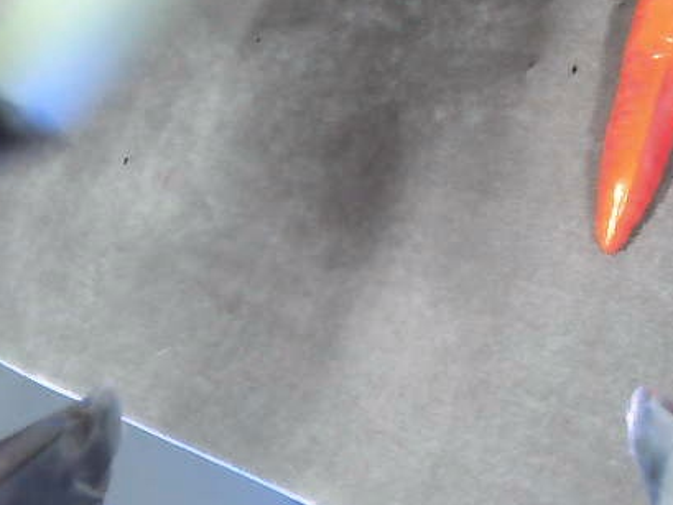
The tapered carrot is how far from the camera (m)? Tell me briefly.
Answer:
It's about 0.327 m away.
Point to the mottled bench, then give the depth in m.
Answer:
(x=334, y=201), 0.422 m
